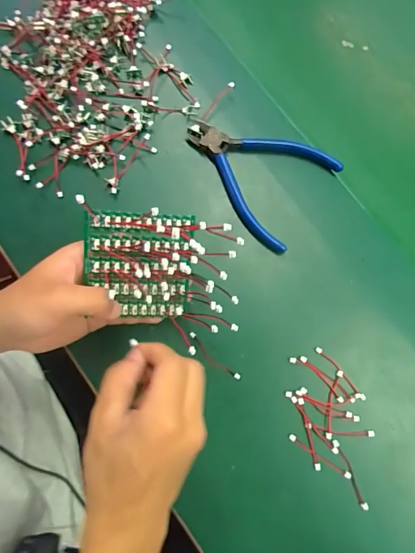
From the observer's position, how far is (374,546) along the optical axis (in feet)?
1.034

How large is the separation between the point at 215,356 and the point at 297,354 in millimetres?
71

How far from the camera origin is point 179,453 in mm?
237

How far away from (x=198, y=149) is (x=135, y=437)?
0.879 ft

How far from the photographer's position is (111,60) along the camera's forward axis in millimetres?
387

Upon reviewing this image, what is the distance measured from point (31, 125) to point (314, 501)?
1.385 ft

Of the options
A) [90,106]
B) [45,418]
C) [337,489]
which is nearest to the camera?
[337,489]

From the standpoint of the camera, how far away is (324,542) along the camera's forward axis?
12.48 inches

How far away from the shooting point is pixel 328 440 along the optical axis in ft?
1.078

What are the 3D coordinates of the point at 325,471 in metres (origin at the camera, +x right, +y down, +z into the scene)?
(0.099, 0.162, 0.325)

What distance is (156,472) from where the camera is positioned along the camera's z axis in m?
0.234

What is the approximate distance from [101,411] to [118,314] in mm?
78

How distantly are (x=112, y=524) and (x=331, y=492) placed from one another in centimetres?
18.4

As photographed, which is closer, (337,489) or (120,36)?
(337,489)

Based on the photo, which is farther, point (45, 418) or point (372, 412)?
point (45, 418)

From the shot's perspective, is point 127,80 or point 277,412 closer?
point 277,412

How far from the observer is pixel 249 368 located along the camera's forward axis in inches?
13.37

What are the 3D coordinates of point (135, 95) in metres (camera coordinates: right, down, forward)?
(-0.071, -0.178, 0.384)

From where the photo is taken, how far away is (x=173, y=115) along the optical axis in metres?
0.384

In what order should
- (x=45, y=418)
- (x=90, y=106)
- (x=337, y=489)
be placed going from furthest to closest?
(x=45, y=418) → (x=90, y=106) → (x=337, y=489)

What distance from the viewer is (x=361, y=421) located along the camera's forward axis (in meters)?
0.331

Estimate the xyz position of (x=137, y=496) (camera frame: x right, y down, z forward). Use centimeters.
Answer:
(-4.2, 13.2, 23.4)

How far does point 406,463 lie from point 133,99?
0.415 meters
